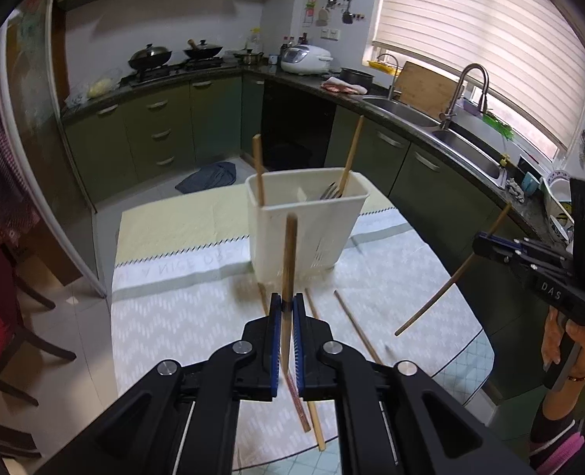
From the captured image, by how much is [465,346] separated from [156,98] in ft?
5.857

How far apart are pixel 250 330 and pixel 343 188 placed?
263 millimetres

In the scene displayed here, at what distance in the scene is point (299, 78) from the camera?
118.7 centimetres

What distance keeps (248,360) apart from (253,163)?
1922 mm

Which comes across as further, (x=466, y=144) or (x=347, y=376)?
(x=466, y=144)

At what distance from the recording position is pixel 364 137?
0.960 meters

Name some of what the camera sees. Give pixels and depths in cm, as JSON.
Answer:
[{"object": "metal fork", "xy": [329, 190], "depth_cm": 32.0}, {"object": "white plastic utensil caddy", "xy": [307, 229], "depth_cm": 28.5}, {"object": "white patterned tablecloth", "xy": [179, 318], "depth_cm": 29.8}]

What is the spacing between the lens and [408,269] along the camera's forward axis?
412 millimetres

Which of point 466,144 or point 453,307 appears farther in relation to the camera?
point 466,144

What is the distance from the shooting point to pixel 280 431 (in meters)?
0.216

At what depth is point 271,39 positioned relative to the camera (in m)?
1.553

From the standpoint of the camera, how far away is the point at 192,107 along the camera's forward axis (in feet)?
4.469

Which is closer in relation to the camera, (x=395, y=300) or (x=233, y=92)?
(x=395, y=300)

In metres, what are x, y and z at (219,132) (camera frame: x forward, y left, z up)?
(1.654, 0.556, 0.808)

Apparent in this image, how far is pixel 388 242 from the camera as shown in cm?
45.2

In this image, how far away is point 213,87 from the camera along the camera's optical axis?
4.410ft

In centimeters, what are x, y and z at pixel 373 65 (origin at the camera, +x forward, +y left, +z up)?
(120.4, -54.1, 113.0)

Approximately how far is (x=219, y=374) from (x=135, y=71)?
6.710 ft
